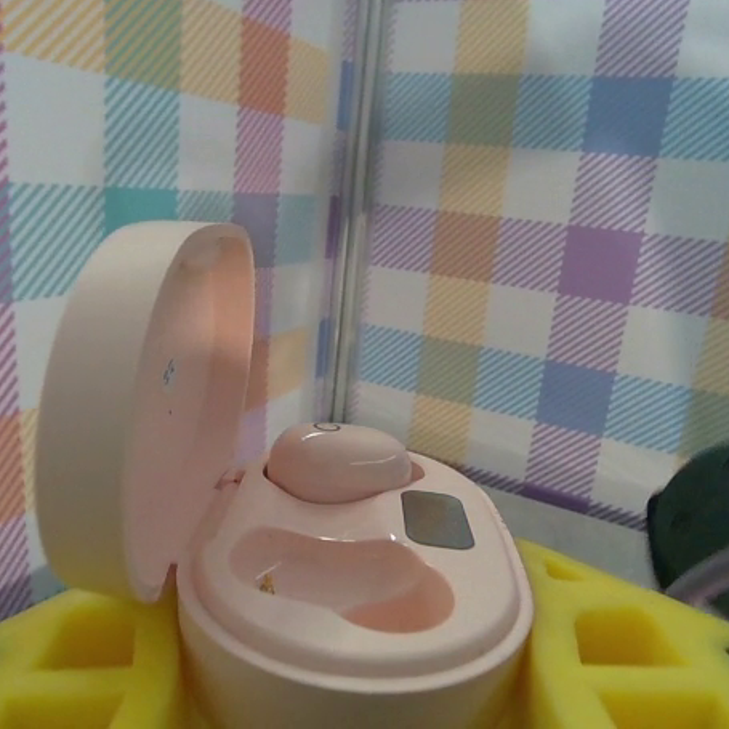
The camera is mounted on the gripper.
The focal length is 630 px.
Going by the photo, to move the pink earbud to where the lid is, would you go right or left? left
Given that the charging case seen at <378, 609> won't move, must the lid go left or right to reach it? right
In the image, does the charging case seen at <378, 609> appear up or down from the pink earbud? down
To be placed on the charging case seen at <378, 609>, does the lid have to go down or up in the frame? down
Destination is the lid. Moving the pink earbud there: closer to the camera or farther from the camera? closer
